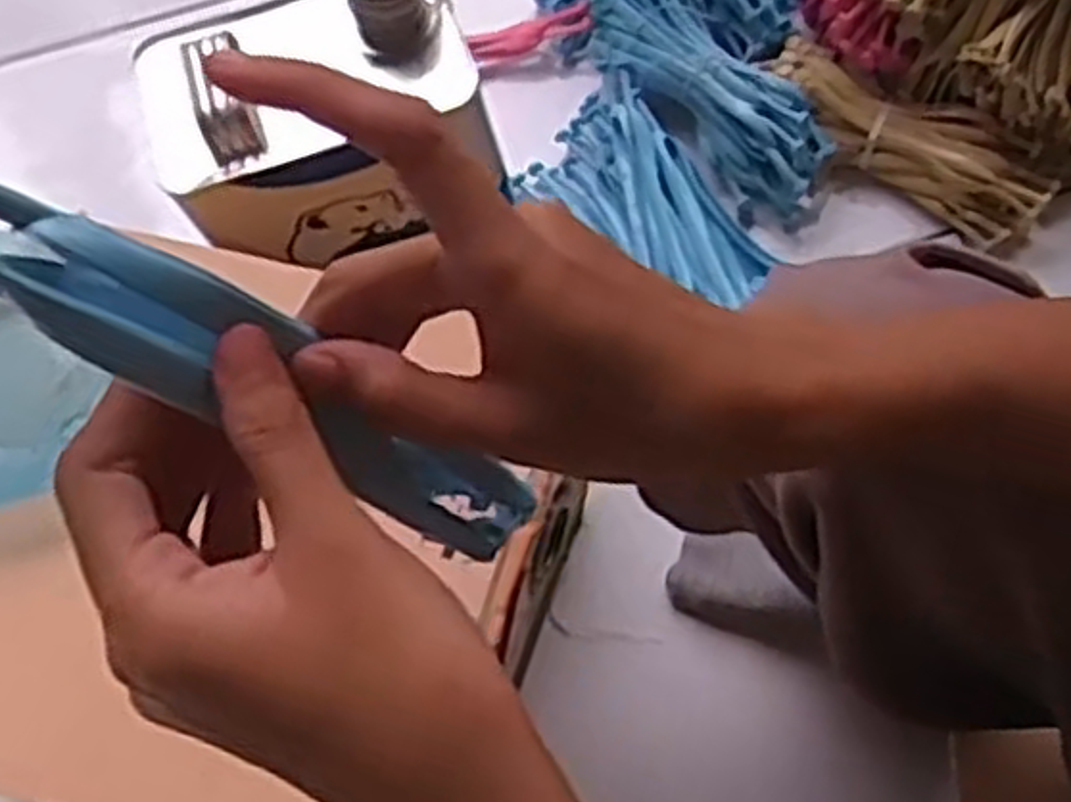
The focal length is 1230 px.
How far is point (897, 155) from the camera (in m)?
0.860
